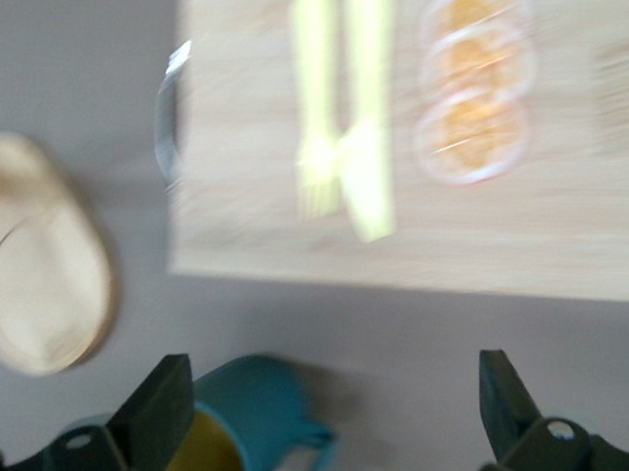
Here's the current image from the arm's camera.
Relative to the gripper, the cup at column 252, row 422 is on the left.
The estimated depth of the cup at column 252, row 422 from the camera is twenty-eight centimetres.
